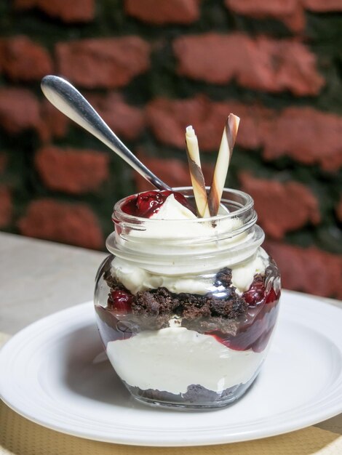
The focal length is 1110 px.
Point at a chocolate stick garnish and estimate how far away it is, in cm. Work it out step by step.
Position in the image: (223, 163)
Edges: (211, 216), (233, 114)
Size in pixels = sqrt((233 - 211)^2 + (216 - 114)^2) = 104 px
Actual size: about 4.6 cm
Distance from the camera = focal length * actual size / size in pixels = 1110 * 4.6 / 104 = 49.1 cm
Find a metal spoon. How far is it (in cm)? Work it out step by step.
Position in the image: (92, 122)
Edges: (44, 77), (170, 189)
Size in pixels = sqrt((170 - 44)^2 + (189 - 77)^2) = 169 px
Actual size: about 7.4 cm
Distance from the camera = focal length * actual size / size in pixels = 1110 * 7.4 / 169 = 48.6 cm
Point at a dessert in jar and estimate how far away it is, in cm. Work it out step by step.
Position in the image: (188, 292)
Edges: (182, 405), (193, 133)
Size in pixels = sqrt((193 - 182)^2 + (405 - 133)^2) = 272 px
Actual size: about 11.5 cm
Distance from the camera = focal length * actual size / size in pixels = 1110 * 11.5 / 272 = 46.9 cm
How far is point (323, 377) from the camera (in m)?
0.497
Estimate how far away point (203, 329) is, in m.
0.459
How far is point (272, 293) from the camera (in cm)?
48.4
